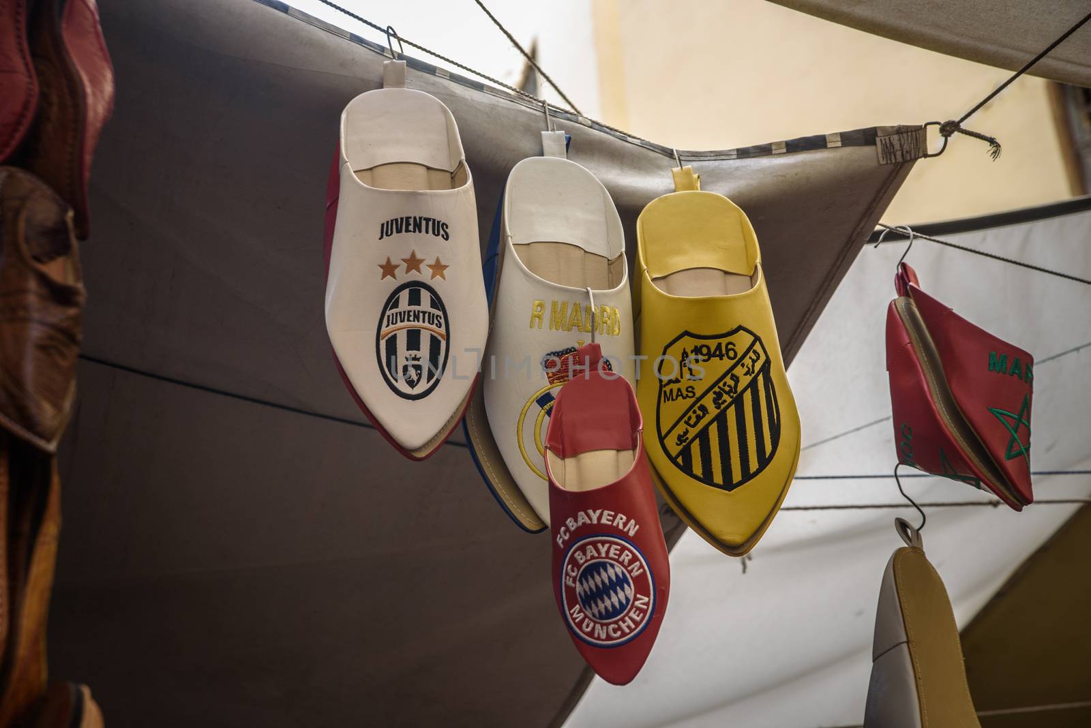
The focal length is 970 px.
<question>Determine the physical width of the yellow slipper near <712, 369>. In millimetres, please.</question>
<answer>108mm, roughly.</answer>
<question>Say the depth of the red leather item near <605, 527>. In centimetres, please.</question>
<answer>Roughly 61.2cm.</answer>
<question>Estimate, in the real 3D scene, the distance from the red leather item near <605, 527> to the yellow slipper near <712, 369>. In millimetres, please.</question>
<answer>~180mm</answer>
